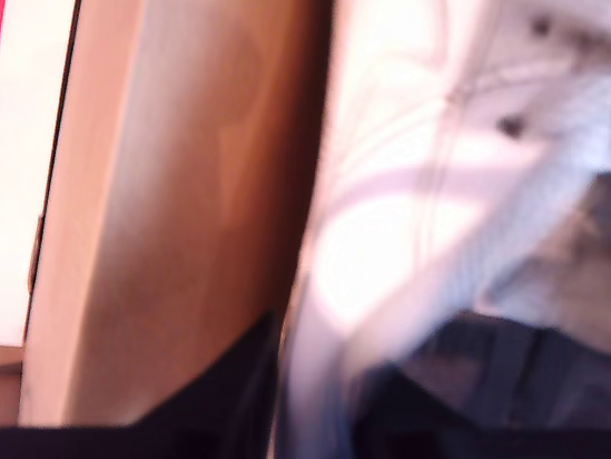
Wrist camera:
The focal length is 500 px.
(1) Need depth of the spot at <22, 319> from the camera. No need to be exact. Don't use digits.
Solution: two hundred ninety-two millimetres
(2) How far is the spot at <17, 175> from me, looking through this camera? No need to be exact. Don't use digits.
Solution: two hundred seventy-six millimetres
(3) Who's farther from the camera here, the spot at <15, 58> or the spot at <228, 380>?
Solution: the spot at <15, 58>
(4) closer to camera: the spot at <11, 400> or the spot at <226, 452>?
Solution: the spot at <226, 452>
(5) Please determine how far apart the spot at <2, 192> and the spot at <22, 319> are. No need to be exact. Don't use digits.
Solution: seventy-four millimetres
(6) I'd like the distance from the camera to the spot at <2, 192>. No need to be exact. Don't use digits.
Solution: two hundred seventy-seven millimetres
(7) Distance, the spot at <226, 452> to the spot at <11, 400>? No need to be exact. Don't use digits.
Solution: two hundred sixty-four millimetres
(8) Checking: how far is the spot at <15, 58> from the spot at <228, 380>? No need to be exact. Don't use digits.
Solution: two hundred fifty-two millimetres
